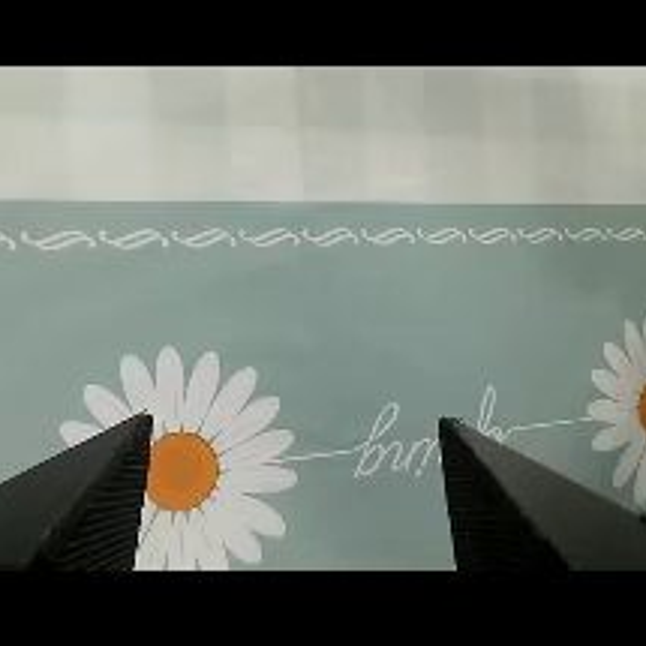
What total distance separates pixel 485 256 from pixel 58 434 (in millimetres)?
256

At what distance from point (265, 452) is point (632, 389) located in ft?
0.82

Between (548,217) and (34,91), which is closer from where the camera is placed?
(34,91)

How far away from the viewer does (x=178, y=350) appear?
354 mm

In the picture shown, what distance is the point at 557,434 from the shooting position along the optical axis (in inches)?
17.44

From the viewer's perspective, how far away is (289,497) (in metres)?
0.37

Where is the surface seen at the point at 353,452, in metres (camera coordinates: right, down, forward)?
(0.016, 0.069, 0.388)

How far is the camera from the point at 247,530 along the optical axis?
0.36 m

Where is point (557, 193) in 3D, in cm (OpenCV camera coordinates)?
(14.6, -8.1, 45.4)

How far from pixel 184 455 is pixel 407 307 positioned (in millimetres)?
147

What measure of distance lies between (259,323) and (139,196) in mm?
87

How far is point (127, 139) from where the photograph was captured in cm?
35.1

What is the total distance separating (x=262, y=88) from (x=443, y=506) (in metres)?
0.25

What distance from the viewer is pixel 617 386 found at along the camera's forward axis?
46.4 centimetres

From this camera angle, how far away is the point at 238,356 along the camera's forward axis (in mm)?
366

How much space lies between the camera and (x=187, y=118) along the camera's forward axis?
36.3cm

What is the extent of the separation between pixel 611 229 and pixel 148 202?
0.29m

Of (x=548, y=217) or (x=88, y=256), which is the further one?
(x=548, y=217)

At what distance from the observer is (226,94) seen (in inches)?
14.65

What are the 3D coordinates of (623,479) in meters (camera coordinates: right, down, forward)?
(0.190, 0.099, 0.462)
